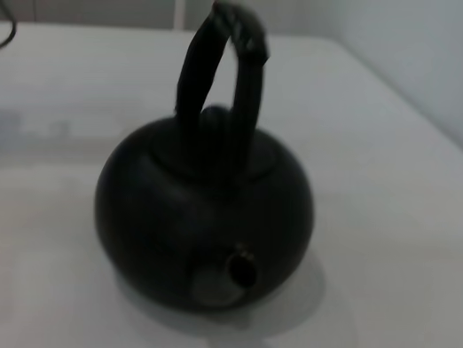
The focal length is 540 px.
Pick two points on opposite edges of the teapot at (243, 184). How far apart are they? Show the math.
True span ≈ 11.1 cm
Endpoints: (152, 122), (311, 230)
Apparent span = √((311 - 152)² + (230 - 122)²) = 192 px
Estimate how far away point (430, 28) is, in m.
0.556
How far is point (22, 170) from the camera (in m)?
0.417
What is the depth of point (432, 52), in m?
0.557
